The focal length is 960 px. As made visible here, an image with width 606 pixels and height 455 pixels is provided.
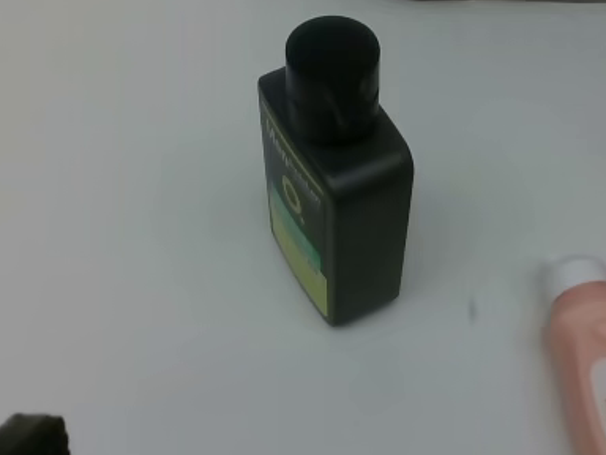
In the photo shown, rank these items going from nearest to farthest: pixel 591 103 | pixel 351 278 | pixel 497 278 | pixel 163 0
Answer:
1. pixel 351 278
2. pixel 497 278
3. pixel 591 103
4. pixel 163 0

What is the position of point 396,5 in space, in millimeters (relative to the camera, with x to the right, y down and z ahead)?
(53, -126, 541)

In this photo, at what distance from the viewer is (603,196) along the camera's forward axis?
463 mm

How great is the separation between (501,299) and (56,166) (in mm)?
225

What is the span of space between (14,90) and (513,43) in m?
0.27

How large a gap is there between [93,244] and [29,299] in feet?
0.12

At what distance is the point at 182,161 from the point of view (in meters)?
0.48

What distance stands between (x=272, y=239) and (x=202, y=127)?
0.258 ft

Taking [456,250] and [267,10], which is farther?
[267,10]

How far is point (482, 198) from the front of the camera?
0.46 meters

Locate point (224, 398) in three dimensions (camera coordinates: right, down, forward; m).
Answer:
(-0.033, 0.072, 0.408)

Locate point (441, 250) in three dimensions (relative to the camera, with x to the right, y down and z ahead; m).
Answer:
(0.065, 0.011, 0.448)

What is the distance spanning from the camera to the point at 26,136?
490 millimetres

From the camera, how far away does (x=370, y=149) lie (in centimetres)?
34.3

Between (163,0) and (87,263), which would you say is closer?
(87,263)

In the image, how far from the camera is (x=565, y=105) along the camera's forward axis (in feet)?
1.63

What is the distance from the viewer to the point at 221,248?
0.45 meters

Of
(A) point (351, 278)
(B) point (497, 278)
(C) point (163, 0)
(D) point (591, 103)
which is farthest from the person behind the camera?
(C) point (163, 0)

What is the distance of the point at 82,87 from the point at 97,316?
139 millimetres

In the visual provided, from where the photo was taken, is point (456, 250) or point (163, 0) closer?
point (456, 250)

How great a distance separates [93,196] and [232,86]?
3.77 inches

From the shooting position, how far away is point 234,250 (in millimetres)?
450

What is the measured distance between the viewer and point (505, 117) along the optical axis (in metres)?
0.49
